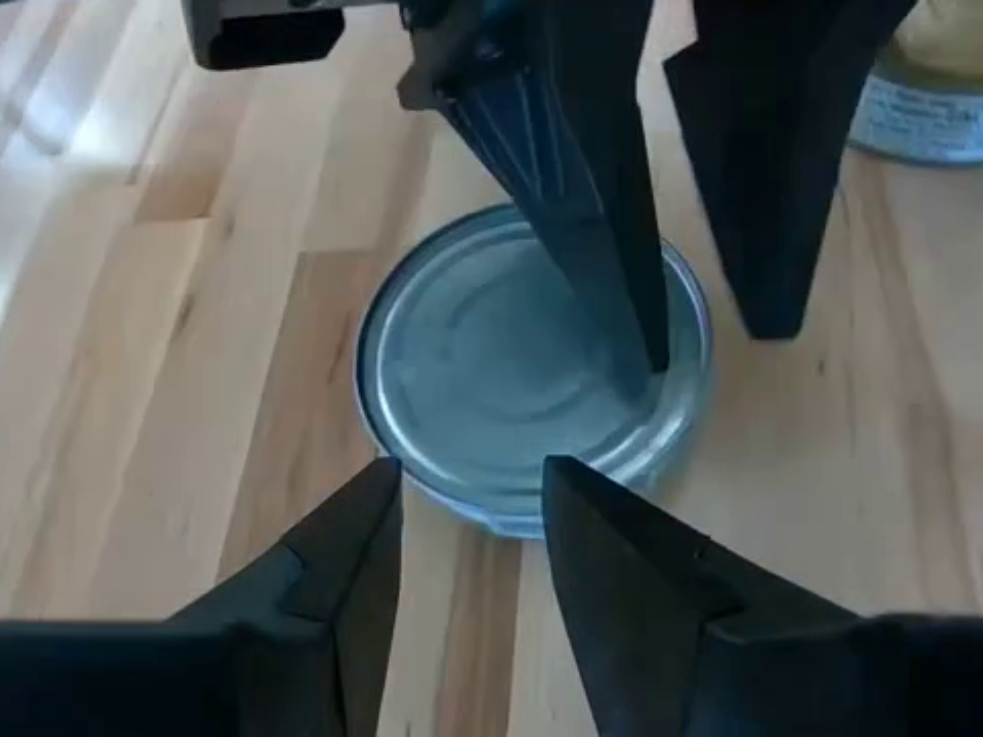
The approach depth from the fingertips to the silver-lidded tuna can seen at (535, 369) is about 0.053 m.
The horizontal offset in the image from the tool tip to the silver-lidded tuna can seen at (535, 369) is 0.017 m to the right.
